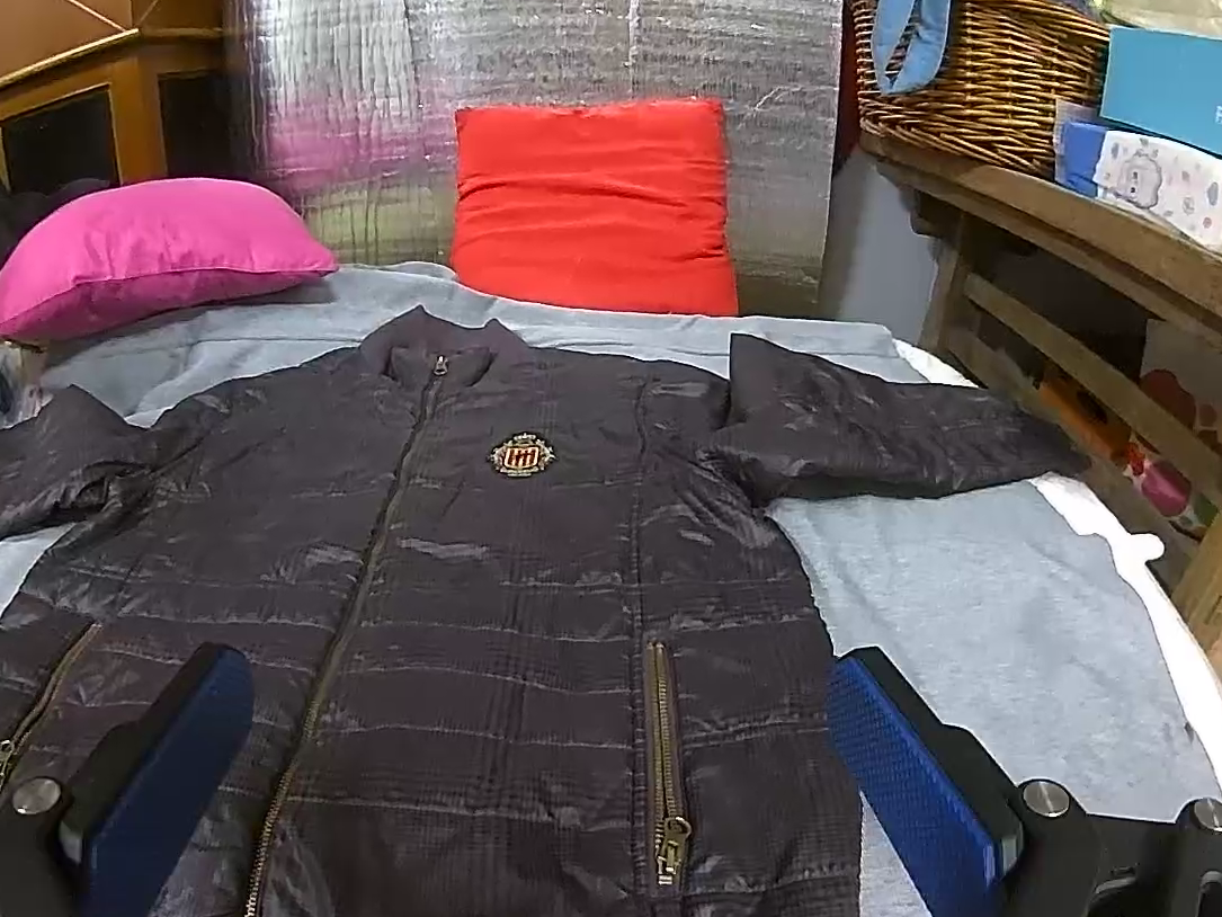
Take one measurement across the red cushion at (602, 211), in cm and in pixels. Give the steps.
Physical size: about 39.4 cm
Edges: (455, 218), (725, 206)
Size in the image = sqrt((725 - 455)^2 + (218 - 206)^2) = 270 px
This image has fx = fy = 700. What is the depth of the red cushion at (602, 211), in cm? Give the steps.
Distance from the camera = focal length * physical size / size in the image = 700 * 39.4 / 270 = 102.1 cm
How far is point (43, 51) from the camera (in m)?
0.77
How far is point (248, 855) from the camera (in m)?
0.24
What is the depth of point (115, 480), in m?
0.47
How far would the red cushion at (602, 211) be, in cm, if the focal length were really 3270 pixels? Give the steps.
Distance from the camera = focal length * physical size / size in the image = 3270 * 39.4 / 270 = 477.2 cm
